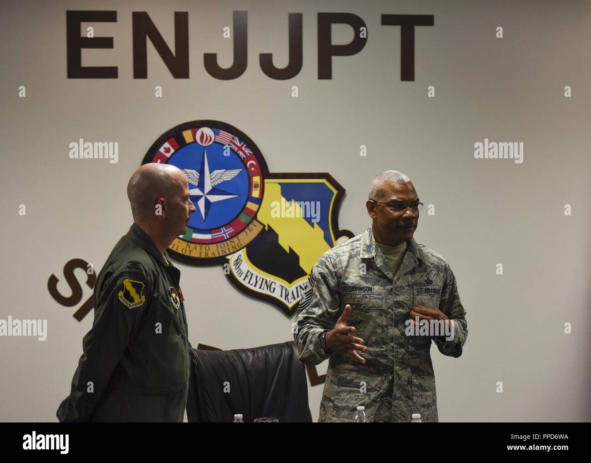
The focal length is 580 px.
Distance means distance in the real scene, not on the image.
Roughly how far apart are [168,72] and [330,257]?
1.85 meters

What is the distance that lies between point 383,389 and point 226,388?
72 centimetres

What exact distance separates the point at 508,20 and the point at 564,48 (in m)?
0.41

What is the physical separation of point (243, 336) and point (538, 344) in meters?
1.89

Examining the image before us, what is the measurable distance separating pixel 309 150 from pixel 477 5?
4.69ft

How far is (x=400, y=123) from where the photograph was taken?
3.71 m

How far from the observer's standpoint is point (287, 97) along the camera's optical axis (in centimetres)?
366

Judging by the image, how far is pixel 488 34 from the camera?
374 centimetres

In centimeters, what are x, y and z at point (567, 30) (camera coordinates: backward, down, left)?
(-377, -130, -176)

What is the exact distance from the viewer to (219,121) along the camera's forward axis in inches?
143

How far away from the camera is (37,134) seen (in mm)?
3604

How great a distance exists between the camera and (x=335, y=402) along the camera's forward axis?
2.30 meters

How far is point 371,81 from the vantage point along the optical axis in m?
3.69

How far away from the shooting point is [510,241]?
148 inches

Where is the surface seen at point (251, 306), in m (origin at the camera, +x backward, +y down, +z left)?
(-3.65, 0.47, 0.28)

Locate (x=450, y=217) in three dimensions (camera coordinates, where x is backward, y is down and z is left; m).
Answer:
(-3.74, -0.09, -1.00)

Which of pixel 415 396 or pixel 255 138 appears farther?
pixel 255 138

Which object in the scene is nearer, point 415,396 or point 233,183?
point 415,396

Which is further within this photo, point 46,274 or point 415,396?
point 46,274

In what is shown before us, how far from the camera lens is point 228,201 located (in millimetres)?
3631

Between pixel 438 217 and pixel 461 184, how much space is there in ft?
0.85
